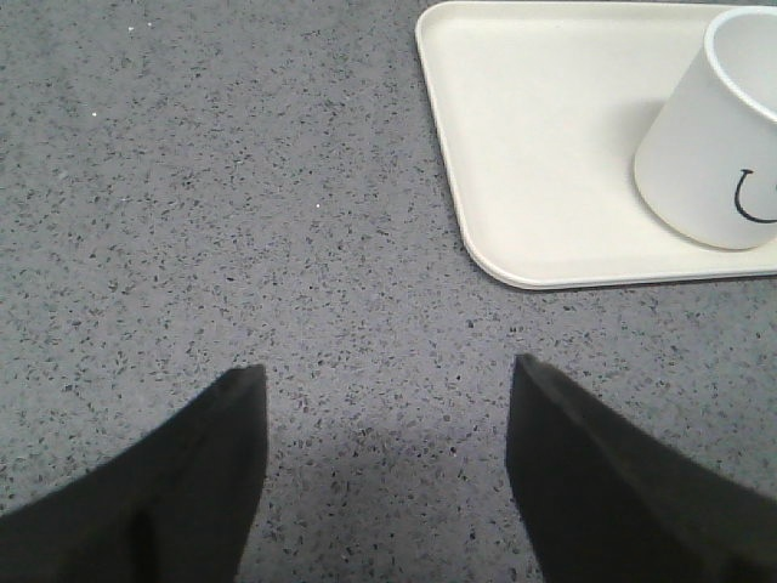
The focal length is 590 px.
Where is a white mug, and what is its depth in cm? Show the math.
Position in the image: (705, 160)
Edge pixels: (705, 34), (705, 242)
Size in pixels = 242 - 34 = 208 px
Actual size ≈ 10.4 cm
Depth = focal length · actual size / size in pixels = 590 · 10.4 / 208 = 29.5 cm
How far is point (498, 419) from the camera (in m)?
0.26
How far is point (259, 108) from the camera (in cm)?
34.3
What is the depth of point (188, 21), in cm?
37.7
